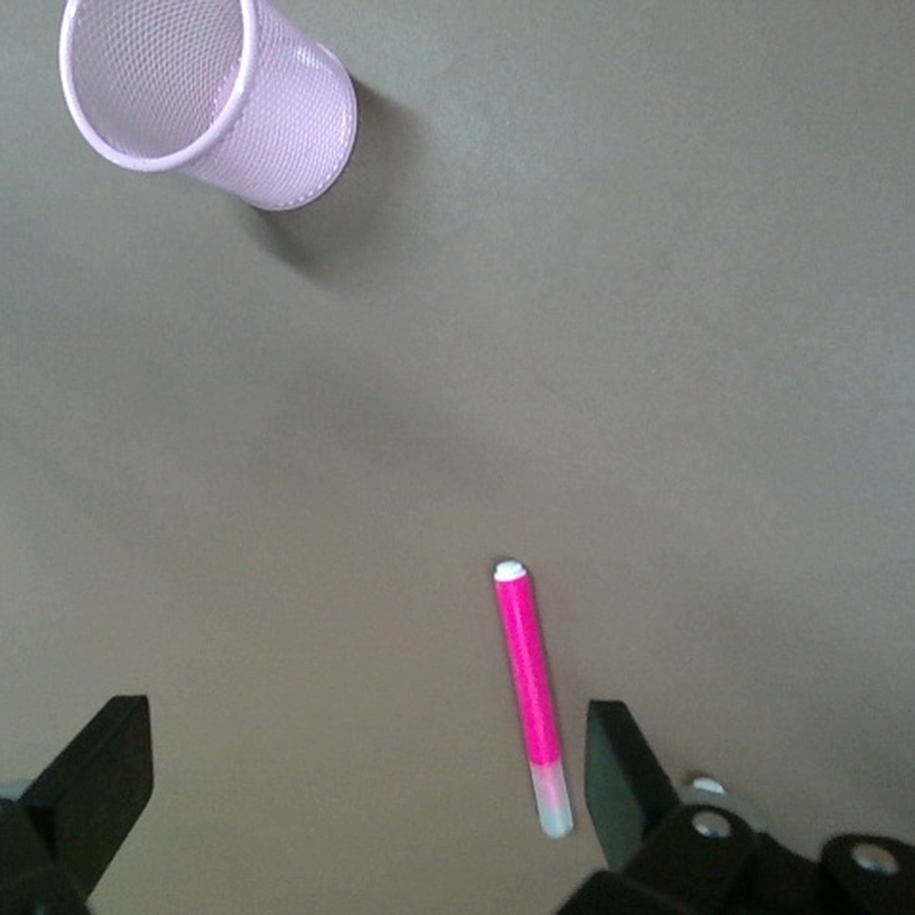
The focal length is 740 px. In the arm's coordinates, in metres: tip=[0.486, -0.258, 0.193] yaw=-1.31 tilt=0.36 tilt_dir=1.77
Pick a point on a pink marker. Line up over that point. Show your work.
Pink marker: at (534, 698)
Going straight down, the gripper lands at: (539, 569)
Gap right in the picture ≈ -0.001 m
Gap up in the picture ≈ -0.060 m
Picture right, in the arm's axes = (cos(yaw), sin(yaw)) = (cos(-1.31), sin(-1.31)) = (0.258, -0.966)
Picture up, in the arm's axes = (-sin(yaw), cos(yaw)) = (0.966, 0.258)
Move = gap right × picture right + gap up × picture up = -0.001 × (0.258, -0.966) + (-0.060) × (0.966, 0.258) = (-0.058, -0.015) m
Goal = tip + move = (0.486, -0.258) + (-0.058, -0.015) = (0.428, -0.273) m
Length of the move = √((-0.058)² + (-0.015)²) = 0.060 m
Already lined up (within 0.02 m)? 0.060 ≥ 0.02, so no
